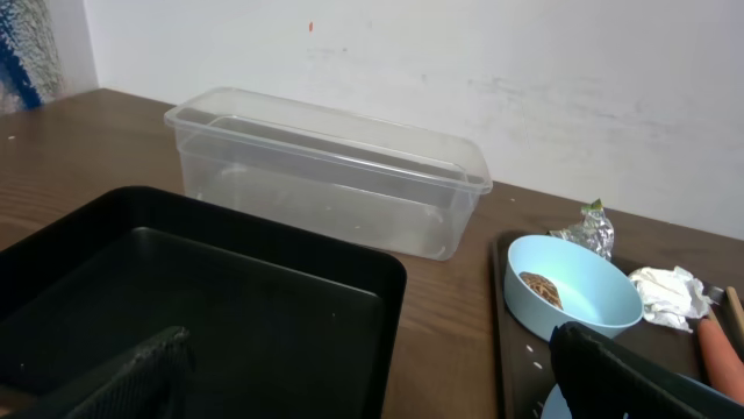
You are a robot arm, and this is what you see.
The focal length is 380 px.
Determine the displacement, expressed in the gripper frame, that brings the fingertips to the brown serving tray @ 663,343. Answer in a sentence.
Move the gripper 27.2 centimetres right, 19.6 centimetres down and 19.1 centimetres forward.

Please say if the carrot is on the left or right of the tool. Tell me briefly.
From what I can see, right.

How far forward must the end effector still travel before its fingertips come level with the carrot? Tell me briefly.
15.4 centimetres more.

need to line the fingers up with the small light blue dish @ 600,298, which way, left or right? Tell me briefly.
Right!

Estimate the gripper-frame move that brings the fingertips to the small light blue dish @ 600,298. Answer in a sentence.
In the end effector's own frame, reaching the small light blue dish @ 600,298 takes a move of 21.8 centimetres right, 16.4 centimetres down and 21.7 centimetres forward.

